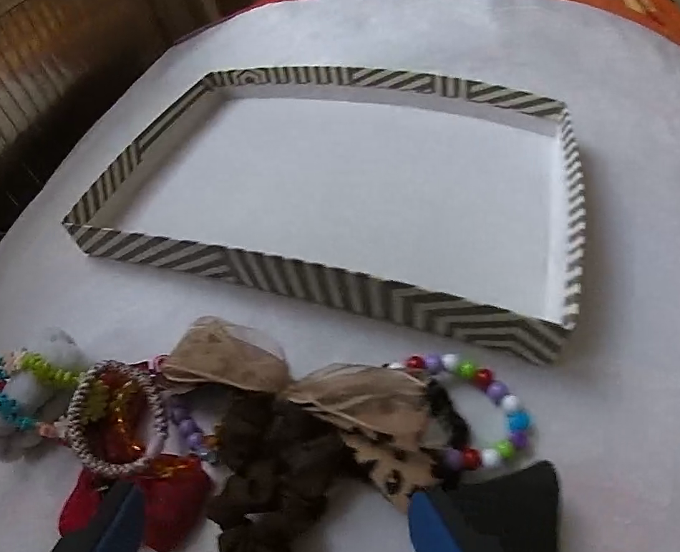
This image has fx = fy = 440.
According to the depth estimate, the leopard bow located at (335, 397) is 6.5 in from the camera.
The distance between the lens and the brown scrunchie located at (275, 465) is 6.6 in.
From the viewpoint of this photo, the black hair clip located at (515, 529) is 5.2 in away.
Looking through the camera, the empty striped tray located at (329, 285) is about 8.6 in away.
